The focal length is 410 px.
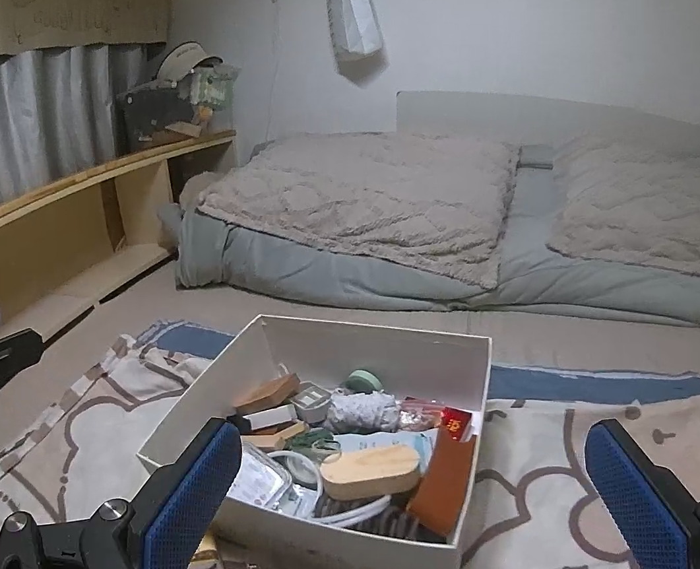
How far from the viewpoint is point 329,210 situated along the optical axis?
0.859 m

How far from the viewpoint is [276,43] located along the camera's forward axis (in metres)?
1.116

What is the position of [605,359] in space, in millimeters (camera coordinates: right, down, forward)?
(411, 120, 560)

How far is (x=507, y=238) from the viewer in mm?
791

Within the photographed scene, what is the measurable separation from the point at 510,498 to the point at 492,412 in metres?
0.126

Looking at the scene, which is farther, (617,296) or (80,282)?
(80,282)

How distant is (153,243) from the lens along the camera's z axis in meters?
1.140

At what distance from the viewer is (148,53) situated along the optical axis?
1.214m

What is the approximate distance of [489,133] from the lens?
3.341ft

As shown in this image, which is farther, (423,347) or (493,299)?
(493,299)

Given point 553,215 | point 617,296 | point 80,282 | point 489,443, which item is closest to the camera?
point 489,443

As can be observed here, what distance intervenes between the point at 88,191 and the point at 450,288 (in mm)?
1060

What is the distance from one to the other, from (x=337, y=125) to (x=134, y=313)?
0.777m

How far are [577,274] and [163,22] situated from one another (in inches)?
60.76

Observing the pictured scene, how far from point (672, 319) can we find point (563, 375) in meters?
0.324

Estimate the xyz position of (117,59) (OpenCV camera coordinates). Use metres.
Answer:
(-0.823, -0.759, 1.066)

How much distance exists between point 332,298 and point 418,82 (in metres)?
0.669

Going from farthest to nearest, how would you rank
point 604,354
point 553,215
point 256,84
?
point 256,84 > point 553,215 > point 604,354

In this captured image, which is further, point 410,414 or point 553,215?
point 553,215

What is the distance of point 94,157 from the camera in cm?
107.2

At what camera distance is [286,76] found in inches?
45.42

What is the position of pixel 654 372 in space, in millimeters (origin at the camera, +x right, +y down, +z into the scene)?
(475, 137, 499)

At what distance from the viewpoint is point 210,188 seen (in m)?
0.927
